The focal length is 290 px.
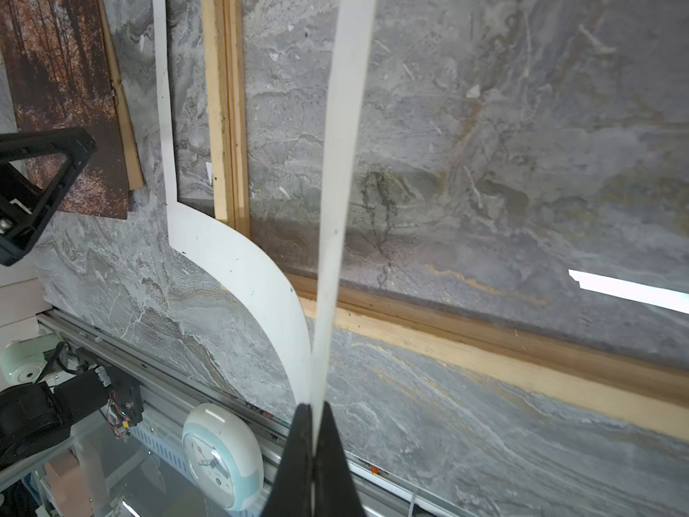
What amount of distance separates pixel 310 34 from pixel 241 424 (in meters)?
0.33

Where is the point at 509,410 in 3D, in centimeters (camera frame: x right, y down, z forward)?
(9.5, 8.4, 18.3)

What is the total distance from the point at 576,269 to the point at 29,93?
2.073ft

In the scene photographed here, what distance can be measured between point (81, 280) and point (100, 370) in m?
0.14

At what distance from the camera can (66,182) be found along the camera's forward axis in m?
0.18

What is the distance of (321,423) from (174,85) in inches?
11.16

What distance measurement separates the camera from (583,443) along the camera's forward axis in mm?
171

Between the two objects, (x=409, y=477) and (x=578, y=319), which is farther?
(x=409, y=477)

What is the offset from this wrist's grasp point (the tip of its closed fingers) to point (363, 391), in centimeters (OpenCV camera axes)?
(2.5, 4.7, 13.2)

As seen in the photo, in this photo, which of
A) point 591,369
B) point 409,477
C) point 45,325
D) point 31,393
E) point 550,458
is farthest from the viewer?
point 45,325

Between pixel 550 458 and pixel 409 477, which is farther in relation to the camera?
pixel 409 477

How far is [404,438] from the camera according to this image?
8.66 inches

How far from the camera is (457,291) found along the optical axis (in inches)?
7.06

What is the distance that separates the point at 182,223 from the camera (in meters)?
0.27

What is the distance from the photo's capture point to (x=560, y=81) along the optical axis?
0.14 m

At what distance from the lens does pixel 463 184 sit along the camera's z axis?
16.4cm

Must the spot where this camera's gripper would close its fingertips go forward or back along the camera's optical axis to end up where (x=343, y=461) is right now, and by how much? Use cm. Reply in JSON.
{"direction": "back", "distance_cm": 2.5}

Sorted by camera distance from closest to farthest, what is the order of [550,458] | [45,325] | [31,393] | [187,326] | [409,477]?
[550,458]
[409,477]
[187,326]
[31,393]
[45,325]

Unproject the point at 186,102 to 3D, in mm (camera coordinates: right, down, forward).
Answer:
(-139, -128, 236)

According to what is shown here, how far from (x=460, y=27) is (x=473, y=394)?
191 mm

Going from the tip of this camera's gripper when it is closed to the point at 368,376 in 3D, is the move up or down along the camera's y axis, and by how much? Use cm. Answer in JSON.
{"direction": "down", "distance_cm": 3.4}

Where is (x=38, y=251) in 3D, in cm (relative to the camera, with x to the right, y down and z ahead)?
(-57.7, -1.2, 47.8)

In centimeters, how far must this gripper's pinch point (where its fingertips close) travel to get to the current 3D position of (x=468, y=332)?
11.1

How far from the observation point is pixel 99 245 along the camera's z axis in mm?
364

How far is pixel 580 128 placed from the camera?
14.1cm

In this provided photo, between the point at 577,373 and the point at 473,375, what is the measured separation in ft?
0.17

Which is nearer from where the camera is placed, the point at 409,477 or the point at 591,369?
the point at 591,369
